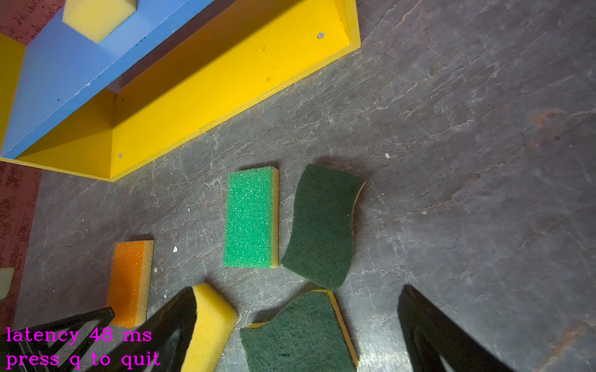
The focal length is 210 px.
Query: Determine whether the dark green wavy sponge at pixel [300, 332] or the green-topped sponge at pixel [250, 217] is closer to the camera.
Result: The dark green wavy sponge
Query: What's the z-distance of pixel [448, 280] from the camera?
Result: About 187 millimeters
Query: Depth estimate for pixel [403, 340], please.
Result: About 190 millimeters
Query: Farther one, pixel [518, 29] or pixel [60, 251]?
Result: Pixel [60, 251]
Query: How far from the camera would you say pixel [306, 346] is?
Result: About 200 millimeters
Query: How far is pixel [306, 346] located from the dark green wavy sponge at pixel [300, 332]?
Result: About 12 millimeters
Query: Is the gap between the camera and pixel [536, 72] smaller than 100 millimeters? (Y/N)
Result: N
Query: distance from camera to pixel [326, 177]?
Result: About 226 millimeters
